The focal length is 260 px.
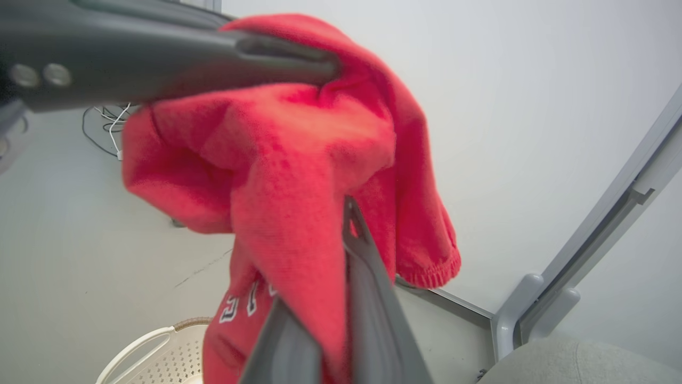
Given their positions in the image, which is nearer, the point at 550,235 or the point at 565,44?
the point at 565,44

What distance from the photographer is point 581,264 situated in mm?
541

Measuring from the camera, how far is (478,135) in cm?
53.7

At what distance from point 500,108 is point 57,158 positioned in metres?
1.510

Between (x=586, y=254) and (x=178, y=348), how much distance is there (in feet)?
2.655

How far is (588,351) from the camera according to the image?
313mm

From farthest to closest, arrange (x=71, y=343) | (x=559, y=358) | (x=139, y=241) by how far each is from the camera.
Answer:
(x=139, y=241)
(x=71, y=343)
(x=559, y=358)

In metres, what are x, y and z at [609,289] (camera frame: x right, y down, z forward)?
(0.587, 0.220, 0.531)

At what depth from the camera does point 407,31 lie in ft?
1.715

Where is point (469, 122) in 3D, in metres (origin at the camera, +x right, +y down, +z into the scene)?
(0.270, -0.137, 0.535)

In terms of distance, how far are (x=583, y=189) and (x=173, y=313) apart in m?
0.901

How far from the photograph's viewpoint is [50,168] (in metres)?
0.920

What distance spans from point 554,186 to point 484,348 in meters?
0.453

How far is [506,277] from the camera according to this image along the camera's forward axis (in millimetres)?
620

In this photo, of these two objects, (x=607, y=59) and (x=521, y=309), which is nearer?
(x=607, y=59)

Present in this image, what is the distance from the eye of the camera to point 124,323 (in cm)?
53.3

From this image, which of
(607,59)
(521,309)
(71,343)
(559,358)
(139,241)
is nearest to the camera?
(559,358)

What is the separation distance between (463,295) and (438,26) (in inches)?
25.41

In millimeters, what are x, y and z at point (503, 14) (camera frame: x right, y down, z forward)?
(292, -310, 449)

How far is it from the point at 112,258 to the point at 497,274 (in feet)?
3.223

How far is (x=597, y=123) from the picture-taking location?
44.6cm

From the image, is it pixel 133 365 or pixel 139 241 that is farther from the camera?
pixel 139 241

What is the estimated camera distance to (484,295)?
662 millimetres
